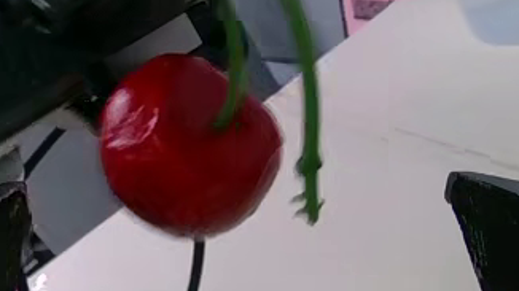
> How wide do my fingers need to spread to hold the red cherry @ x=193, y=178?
About 2.6 centimetres.
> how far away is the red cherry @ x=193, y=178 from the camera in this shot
Maybe 8.4 centimetres.
